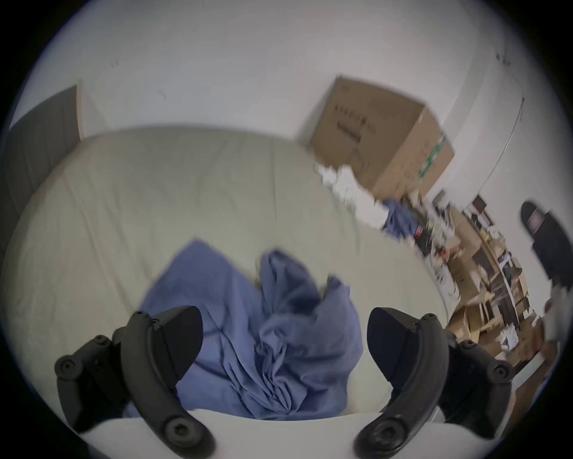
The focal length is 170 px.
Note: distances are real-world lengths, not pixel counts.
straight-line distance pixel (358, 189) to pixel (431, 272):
49.4 cm
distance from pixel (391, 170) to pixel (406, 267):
37.3 cm
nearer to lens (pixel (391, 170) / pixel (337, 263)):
Pixel (337, 263)
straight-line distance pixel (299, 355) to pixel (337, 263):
23.5 cm
